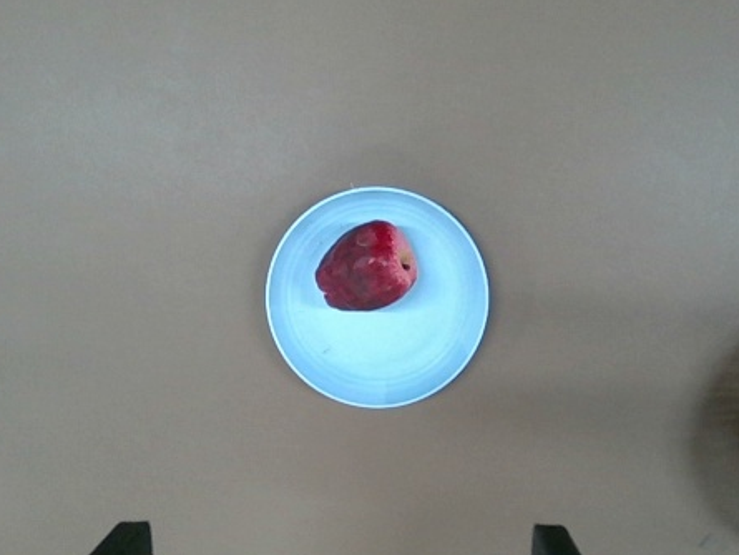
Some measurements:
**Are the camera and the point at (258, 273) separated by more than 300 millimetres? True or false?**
true

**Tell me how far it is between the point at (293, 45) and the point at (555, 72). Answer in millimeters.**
~232 millimetres

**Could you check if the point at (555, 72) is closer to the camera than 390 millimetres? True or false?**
false

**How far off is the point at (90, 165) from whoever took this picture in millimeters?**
The depth is 598 millimetres.

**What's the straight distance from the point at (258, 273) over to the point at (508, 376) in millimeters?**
255 millimetres

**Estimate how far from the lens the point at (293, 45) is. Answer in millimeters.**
The depth is 580 millimetres.

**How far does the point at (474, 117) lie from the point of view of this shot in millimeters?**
Maybe 580 millimetres.

